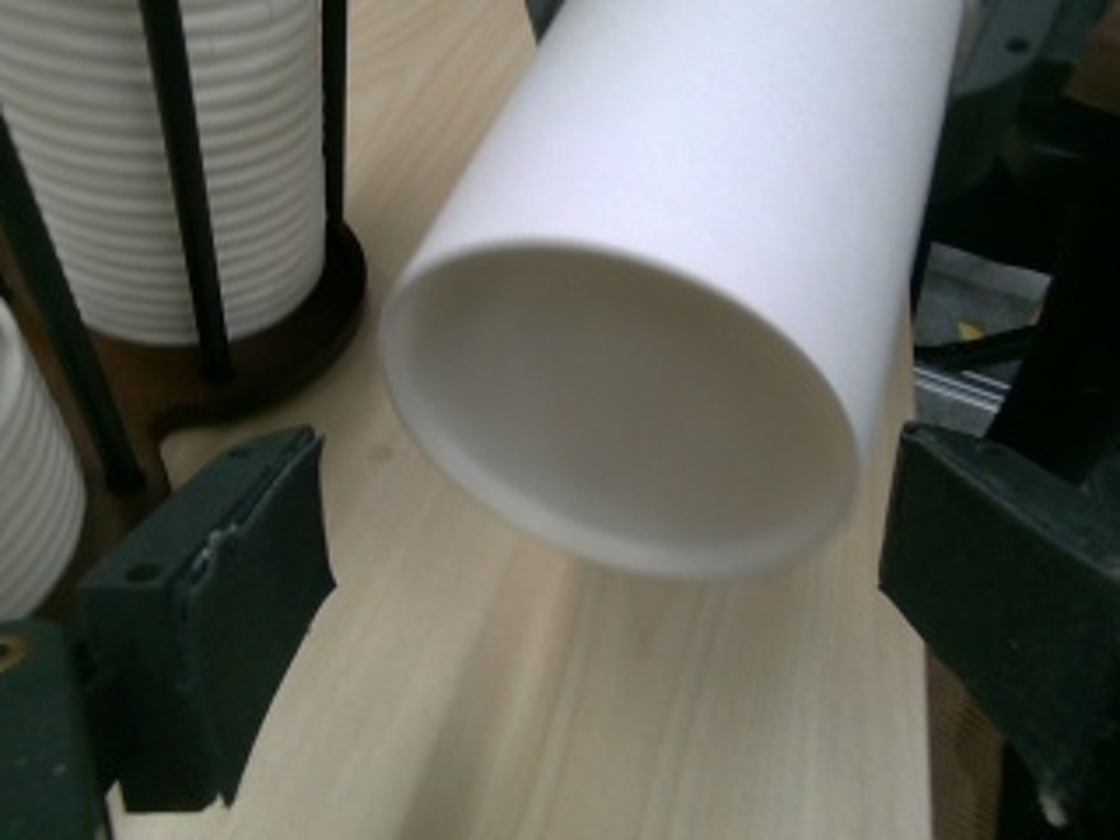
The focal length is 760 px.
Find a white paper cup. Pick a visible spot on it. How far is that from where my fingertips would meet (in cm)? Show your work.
Where the fingertips would meet: pixel (597, 470), depth ≈ 11.4 cm
White paper cup: pixel (642, 320), depth ≈ 7.9 cm
Forward = object depth - fingertip depth = 7.9 - 11.4 = -3.5 cm
Right of the fingertips ≈ 0.2 cm
Down from the fingertips ≈ -1.8 cm
Straight-line distance = √(forward² + right² + down²) = √((-3.5)² + 0.2² + (-1.8)²) = 3.9 cm
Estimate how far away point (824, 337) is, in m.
0.074
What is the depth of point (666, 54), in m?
0.085
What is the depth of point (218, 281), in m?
0.174
